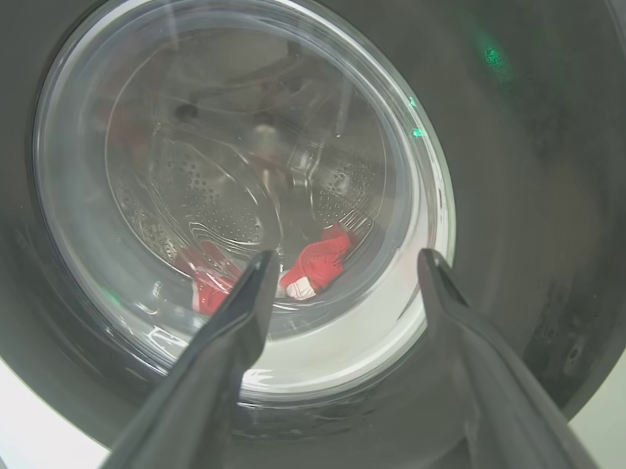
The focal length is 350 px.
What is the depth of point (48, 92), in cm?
26.4
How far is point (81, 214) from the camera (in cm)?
31.3
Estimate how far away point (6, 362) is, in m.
0.28
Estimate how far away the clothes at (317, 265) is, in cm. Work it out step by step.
Actual size: about 5.1 cm
Endpoints: (302, 250), (333, 281)
Size in pixels = sqrt((333 - 302)^2 + (281 - 250)^2) = 44 px
Distance = focal length * actual size / size in pixels = 350 * 5.1 / 44 = 40.6 cm
